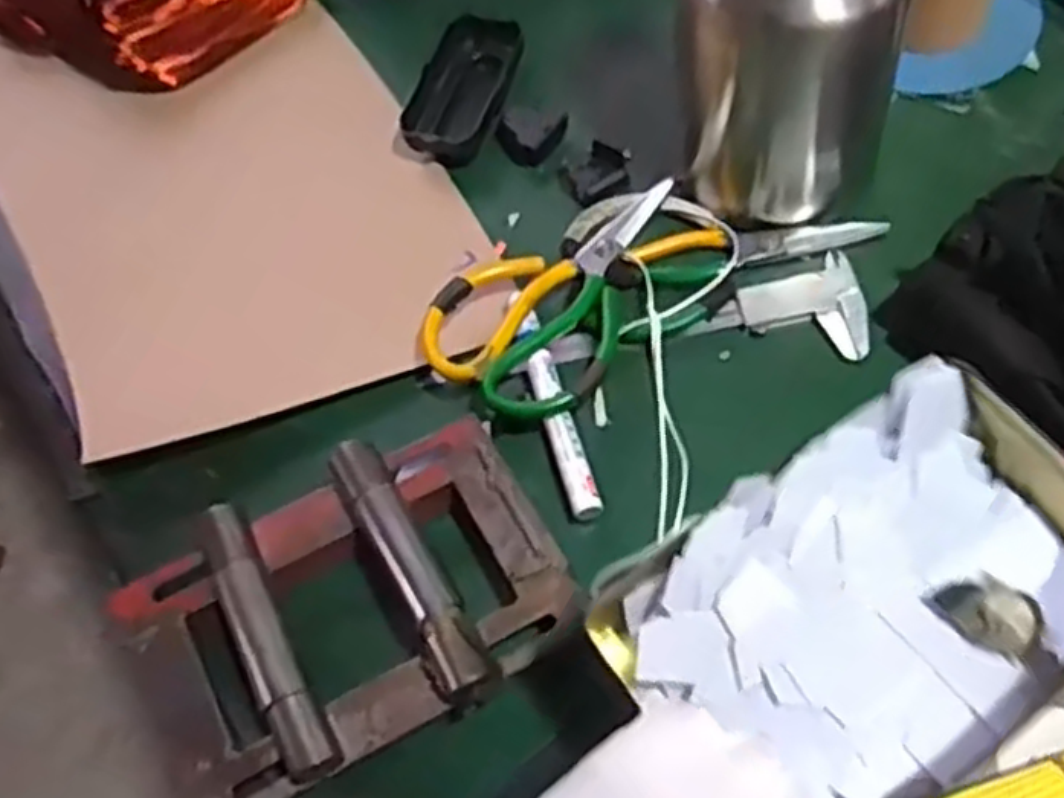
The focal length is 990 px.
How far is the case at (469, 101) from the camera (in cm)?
64.5
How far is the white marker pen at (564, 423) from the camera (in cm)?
52.7
